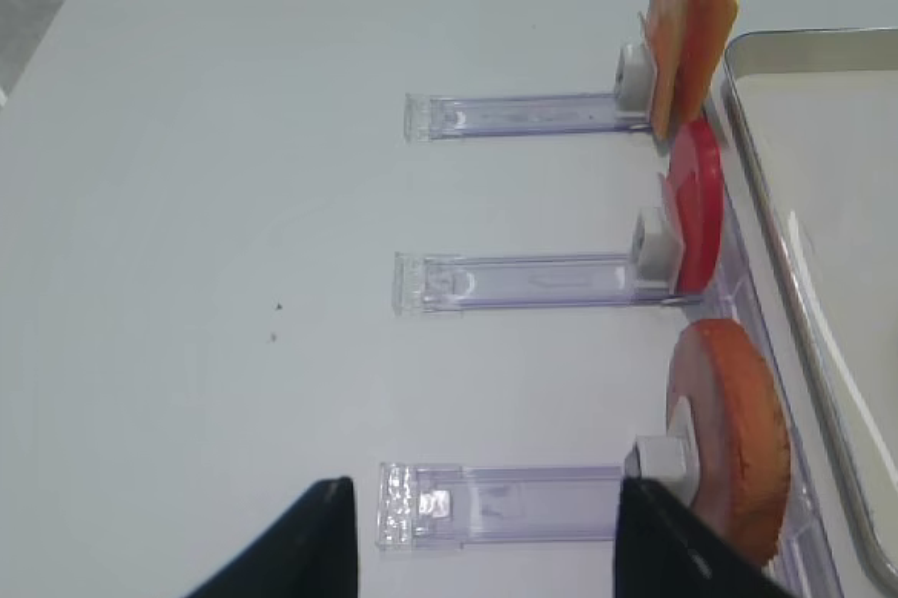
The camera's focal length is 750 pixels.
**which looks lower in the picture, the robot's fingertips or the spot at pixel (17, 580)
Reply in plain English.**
The spot at pixel (17, 580) is lower in the picture.

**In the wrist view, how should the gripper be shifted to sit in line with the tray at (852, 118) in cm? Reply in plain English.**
Along its own axes, the gripper should go toward the tray at (852, 118) by 23.2 centimeters right and 2.4 centimeters up.

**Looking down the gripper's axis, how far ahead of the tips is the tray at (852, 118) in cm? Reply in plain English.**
The forward distance from the fingertips along the gripper's axis to the tray at (852, 118) is 38.0 centimeters.

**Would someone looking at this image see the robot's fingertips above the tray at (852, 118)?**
No.

